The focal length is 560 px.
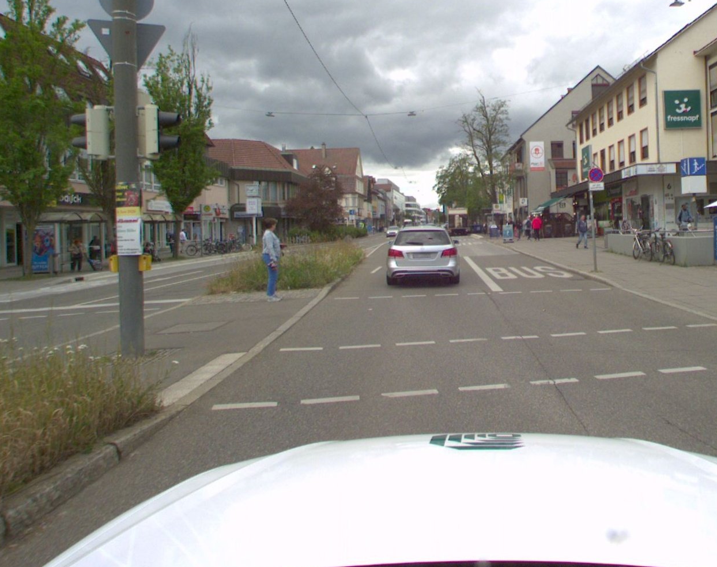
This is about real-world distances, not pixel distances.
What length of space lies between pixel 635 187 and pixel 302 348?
28354mm

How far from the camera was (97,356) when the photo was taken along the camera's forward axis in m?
4.27

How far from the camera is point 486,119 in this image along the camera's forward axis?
181 feet

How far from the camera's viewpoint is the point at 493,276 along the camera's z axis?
15375mm

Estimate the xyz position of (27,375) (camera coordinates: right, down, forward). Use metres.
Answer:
(-1.91, 0.52, 3.90)

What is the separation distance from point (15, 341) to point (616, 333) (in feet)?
20.7

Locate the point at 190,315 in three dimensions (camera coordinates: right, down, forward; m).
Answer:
(-2.80, 0.50, 10.74)

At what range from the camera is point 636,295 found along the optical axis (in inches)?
408

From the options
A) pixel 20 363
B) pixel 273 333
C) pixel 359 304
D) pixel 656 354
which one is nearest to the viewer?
pixel 20 363

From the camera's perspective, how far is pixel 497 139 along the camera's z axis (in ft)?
181

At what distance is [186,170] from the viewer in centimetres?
3527

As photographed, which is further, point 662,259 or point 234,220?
point 234,220

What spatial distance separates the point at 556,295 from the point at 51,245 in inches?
892

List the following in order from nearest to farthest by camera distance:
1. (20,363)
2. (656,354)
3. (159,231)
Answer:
(20,363) → (656,354) → (159,231)

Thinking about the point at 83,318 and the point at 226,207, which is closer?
the point at 83,318

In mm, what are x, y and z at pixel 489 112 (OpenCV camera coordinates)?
(13997, -17768, 56080)

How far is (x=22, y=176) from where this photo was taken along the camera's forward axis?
944 inches

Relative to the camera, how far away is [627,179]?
89.3 ft

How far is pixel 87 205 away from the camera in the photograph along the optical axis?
36.7m

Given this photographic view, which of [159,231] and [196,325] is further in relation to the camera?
[159,231]

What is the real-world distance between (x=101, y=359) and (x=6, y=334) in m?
0.57

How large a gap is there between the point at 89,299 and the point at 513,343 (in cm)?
1229

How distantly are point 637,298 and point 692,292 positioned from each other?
144 centimetres
